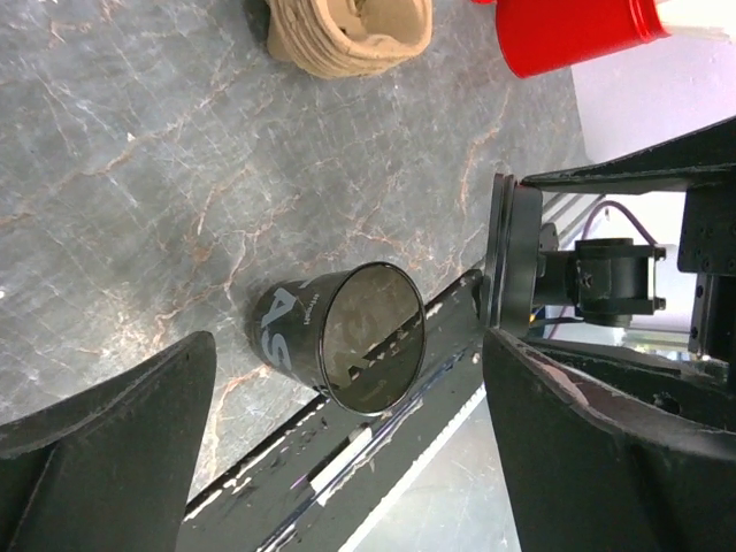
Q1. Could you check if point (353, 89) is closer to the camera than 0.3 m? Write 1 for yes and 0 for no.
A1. 0

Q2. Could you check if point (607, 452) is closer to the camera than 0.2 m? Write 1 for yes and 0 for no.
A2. 1

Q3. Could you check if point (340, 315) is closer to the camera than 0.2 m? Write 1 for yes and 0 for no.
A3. 0

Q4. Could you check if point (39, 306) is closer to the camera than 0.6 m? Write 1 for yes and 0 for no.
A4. 1

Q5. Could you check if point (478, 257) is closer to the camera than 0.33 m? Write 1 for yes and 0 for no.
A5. 0

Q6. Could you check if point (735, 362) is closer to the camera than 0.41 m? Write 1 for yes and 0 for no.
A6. 1

